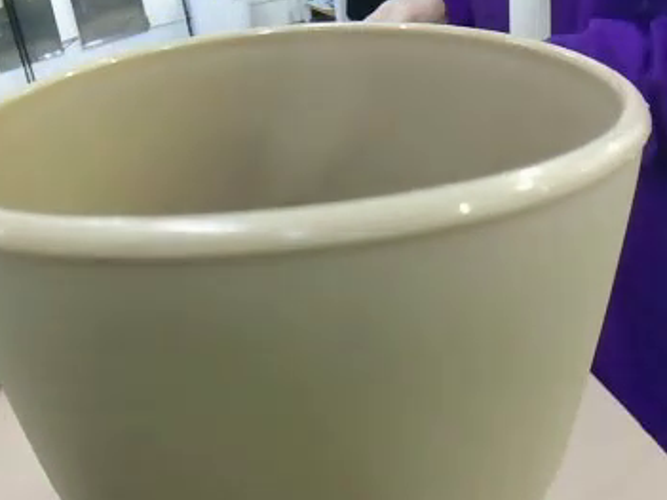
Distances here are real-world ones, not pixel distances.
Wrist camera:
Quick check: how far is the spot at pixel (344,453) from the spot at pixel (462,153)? roughly 60 mm
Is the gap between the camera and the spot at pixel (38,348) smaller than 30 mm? nope
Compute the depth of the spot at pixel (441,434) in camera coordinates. roughly 63 mm
